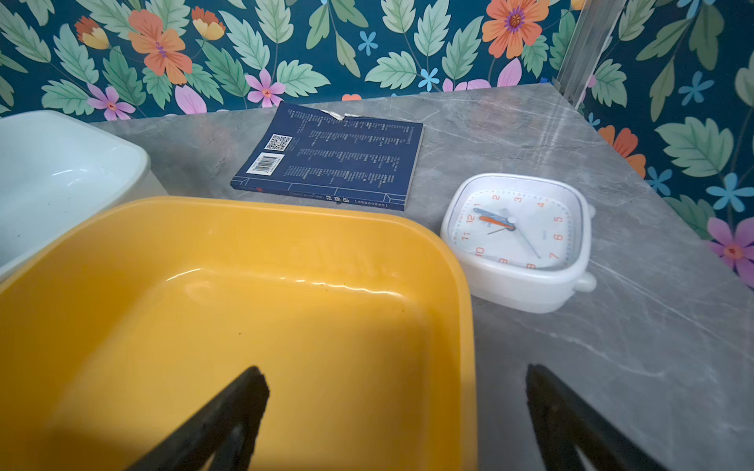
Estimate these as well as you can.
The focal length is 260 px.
Which way should the gripper drift, left or right, to steer clear of the white container at x=92, y=165?
right

After mirroring the image top-to-bottom, is the white container at x=92, y=165 on the left or right side?
left

